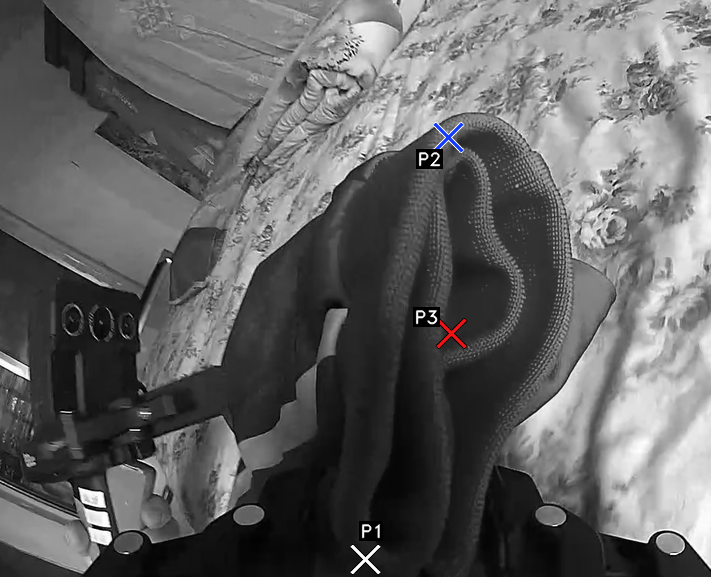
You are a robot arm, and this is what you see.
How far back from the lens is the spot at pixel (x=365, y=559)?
about 0.076 meters
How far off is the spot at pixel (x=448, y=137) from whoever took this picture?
about 0.079 meters
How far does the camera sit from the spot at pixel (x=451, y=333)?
about 0.084 meters
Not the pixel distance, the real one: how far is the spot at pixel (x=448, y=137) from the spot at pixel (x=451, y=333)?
about 0.041 meters
